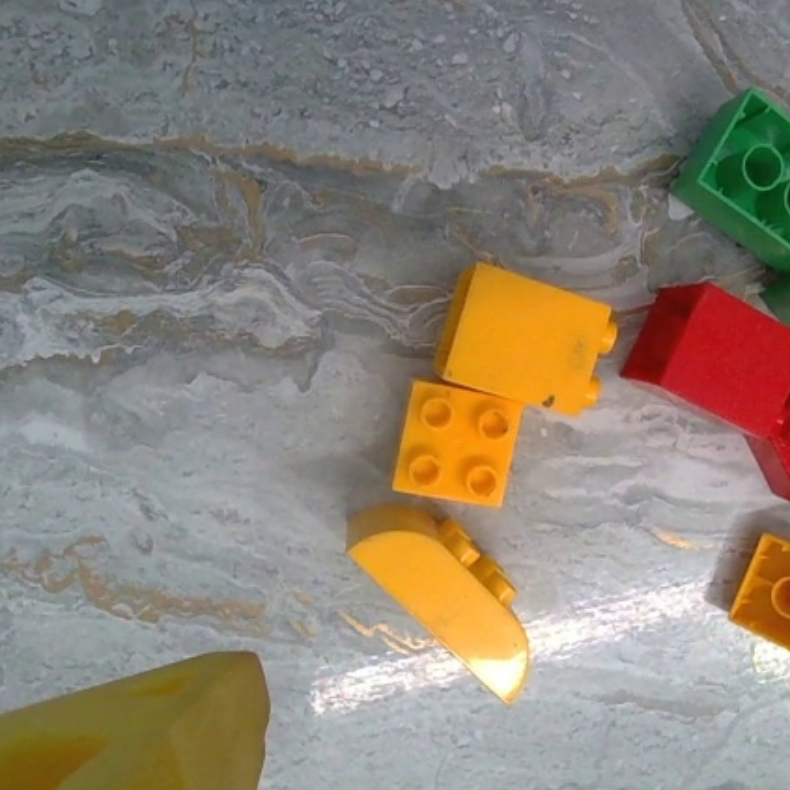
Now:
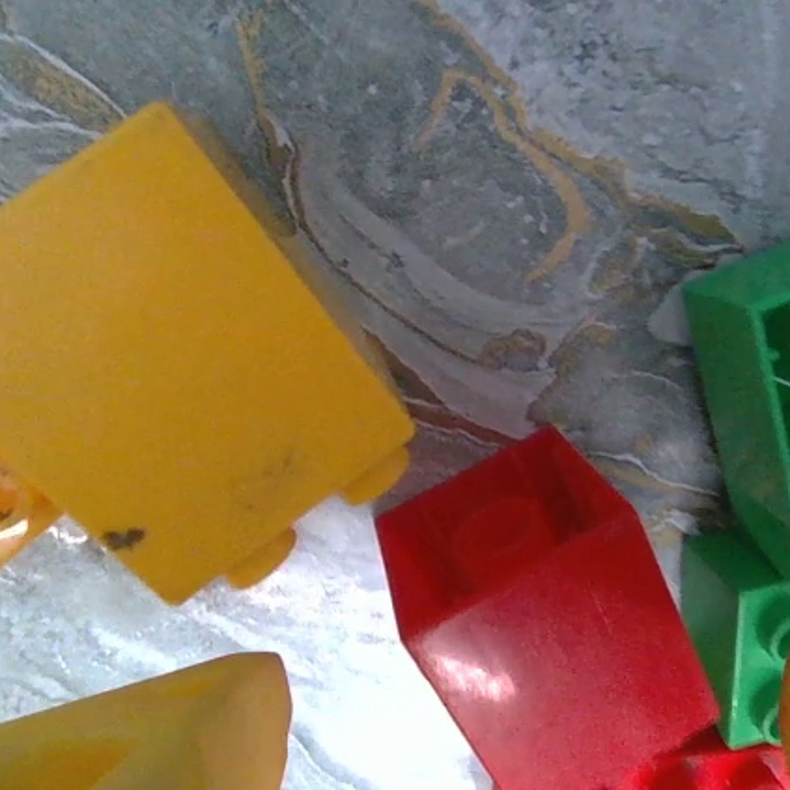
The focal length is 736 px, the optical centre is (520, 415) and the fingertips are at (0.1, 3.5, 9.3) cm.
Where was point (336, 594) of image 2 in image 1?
[627, 419]
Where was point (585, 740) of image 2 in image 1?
[757, 386]
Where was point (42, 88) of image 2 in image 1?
[411, 298]
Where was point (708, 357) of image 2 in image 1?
[705, 210]
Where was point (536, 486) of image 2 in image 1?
[671, 310]
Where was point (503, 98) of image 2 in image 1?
[551, 180]
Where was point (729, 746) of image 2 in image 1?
out of view
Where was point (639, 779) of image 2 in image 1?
out of view
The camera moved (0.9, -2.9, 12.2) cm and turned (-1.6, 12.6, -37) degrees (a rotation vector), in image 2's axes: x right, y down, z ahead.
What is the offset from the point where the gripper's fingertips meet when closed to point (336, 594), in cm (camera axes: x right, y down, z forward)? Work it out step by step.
Match in image 1: (627, 419)
Lens distortion: small
Corrected for the turn = (627, 419) rotated by (1.6, -12.6, 37) degrees = (458, 412)
Parallax in y = 412 - 594 = -182 px
Pixels from centre = 412 - 415 = -3 px
Depth = (focal length * move down - pixels from centre * move ahead) / parallax = (736 * (-2.9) - (-3) * 12.2) / (-182) = (-2134.4 - (-36.6)) / (-182) = -2097.8 / (-182) = 11.5 cm
Right of the camera = (x - centre x) * depth / focal length = (336 - 520) * 11.5 / 736 = -2.9 cm
Down from the camera = (y - centre y) * depth / focal length = (594 - 415) * 11.5 / 736 = 2.8 cm
From the fingertips = (right, down, depth) - fingertips = (-2.9, 2.8, 11.5) - (0.1, 3.5, 9.3) = (-3.0, -0.7, 2.2) cm
Would closing now pinch that exact spot? no
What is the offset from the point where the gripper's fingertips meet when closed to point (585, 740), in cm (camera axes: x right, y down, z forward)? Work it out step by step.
Match in image 1: (757, 386)
Lens distortion: small
Corrected for the turn = (757, 386) rotated by (1.6, -12.6, 37) degrees = (576, 461)
Parallax in y = 461 - 740 = -279 px
Pixels from centre = 461 - 415 = 46 px
Depth = (focal length * move down - pixels from centre * move ahead) / parallax = (736 * (-2.9) - 46 * 12.2) / (-279) = (-2134.4 - 561.2) / (-279) = -2695.6 / (-279) = 9.7 cm
Right of the camera = (x - centre x) * depth / focal length = (585 - 520) * 9.7 / 736 = 0.9 cm
Down from the camera = (y - centre y) * depth / focal length = (740 - 415) * 9.7 / 736 = 4.3 cm
From the fingertips = (right, down, depth) - fingertips = (0.9, 4.3, 9.7) - (0.1, 3.5, 9.3) = (0.8, 0.8, 0.4) cm
Would closing now pinch that exact spot? yes
